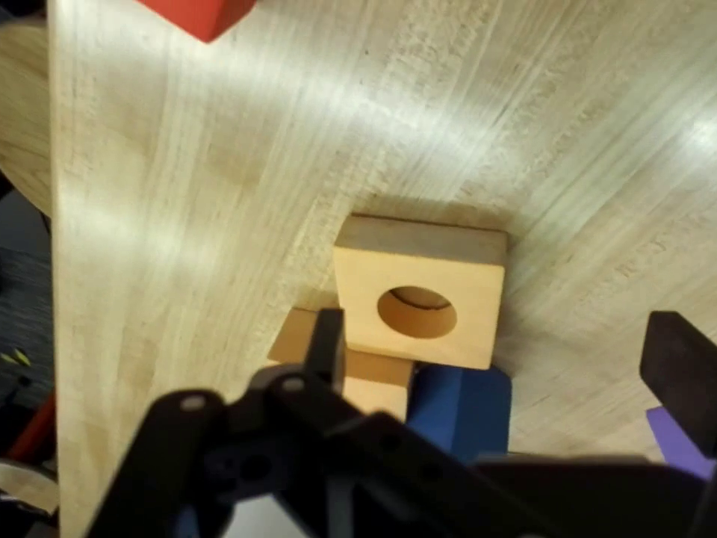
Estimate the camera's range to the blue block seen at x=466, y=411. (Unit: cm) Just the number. 27.5
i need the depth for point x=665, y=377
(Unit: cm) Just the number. 14.2
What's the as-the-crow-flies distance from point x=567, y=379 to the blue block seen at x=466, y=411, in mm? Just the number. 65
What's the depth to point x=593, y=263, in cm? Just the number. 23.7
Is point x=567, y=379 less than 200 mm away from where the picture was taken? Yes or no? no
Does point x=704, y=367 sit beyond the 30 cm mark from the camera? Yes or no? no
